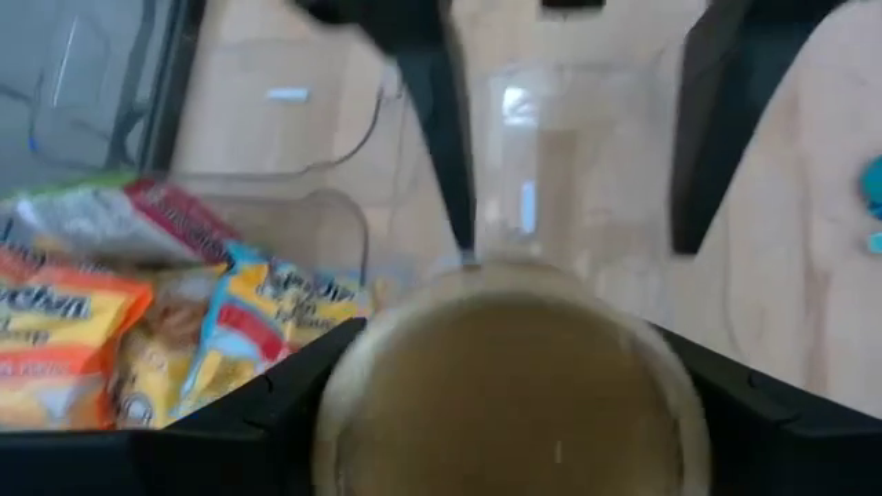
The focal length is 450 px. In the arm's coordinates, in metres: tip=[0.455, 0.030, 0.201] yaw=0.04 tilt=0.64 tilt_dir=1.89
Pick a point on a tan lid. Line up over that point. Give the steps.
Tan lid: at (510, 372)
Spot straight below the gripper: (486, 330)
Offset right in the picture ≈ 0.009 m
Offset up in the picture ≈ -0.009 m
Picture right, in the arm's axes = (cos(yaw), sin(yaw)) = (cos(0.04), sin(0.04)) = (0.999, 0.040)
Picture up, in the arm's axes = (-sin(yaw), cos(yaw)) = (-0.040, 0.999)
Move = offset right * picture right + offset up * picture up = 0.009 * (0.999, 0.040) + (-0.009) * (-0.040, 0.999) = (0.009, -0.009) m
New position = tip + move = (0.455, 0.030) + (0.009, -0.009) = (0.464, 0.021) m
Distance to move = sqrt(0.009^2 + (-0.009)^2) = 0.013 m
Already lined up (within 0.02 m)? 0.013 < 0.02, so yes
